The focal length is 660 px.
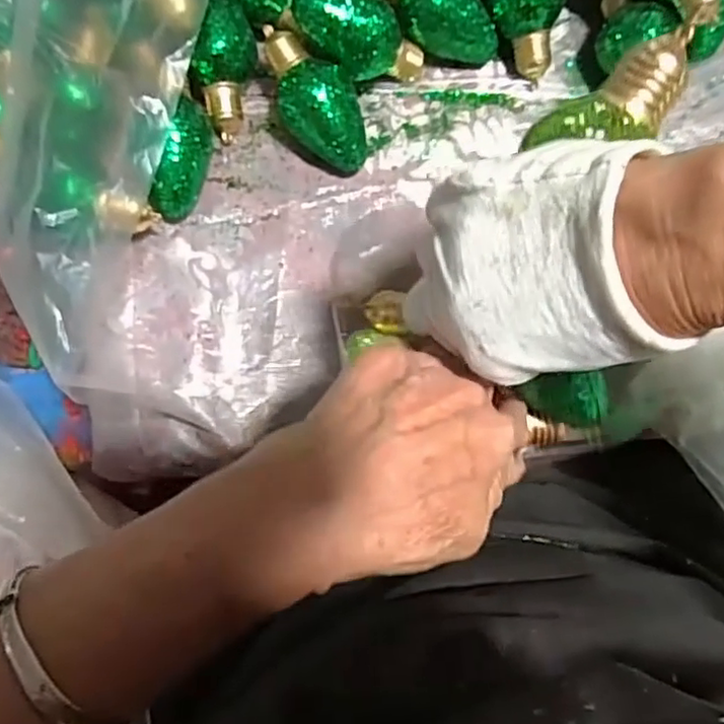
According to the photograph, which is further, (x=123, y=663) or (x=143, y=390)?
(x=143, y=390)

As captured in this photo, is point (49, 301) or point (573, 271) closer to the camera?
point (573, 271)

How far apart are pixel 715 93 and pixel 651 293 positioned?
37.0 centimetres

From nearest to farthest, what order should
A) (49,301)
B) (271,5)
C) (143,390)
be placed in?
(49,301)
(143,390)
(271,5)

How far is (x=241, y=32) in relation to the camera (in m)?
0.430

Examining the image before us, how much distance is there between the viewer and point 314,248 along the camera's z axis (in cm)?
43.9

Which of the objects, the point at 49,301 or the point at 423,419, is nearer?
the point at 423,419

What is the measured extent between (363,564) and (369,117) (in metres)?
0.349

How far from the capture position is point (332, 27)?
0.417 m

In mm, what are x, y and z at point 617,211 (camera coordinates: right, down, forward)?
(75, -44, 194)

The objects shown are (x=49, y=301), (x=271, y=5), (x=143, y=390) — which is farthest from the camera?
(x=271, y=5)

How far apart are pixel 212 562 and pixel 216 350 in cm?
23.1

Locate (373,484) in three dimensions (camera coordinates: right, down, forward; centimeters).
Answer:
(0.4, 3.9, 21.1)

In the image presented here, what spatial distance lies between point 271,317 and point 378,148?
5.62 inches

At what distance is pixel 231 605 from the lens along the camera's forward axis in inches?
7.88

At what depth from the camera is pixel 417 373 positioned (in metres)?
0.245

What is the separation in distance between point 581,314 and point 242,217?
11.46 inches

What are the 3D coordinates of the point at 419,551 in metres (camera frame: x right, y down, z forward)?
(0.019, 0.063, 0.221)

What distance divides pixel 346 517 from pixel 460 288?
88 millimetres

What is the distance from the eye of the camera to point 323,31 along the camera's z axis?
41.9 cm

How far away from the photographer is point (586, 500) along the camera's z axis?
400 millimetres

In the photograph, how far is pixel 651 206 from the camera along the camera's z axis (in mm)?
188

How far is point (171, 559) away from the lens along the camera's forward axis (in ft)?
0.654
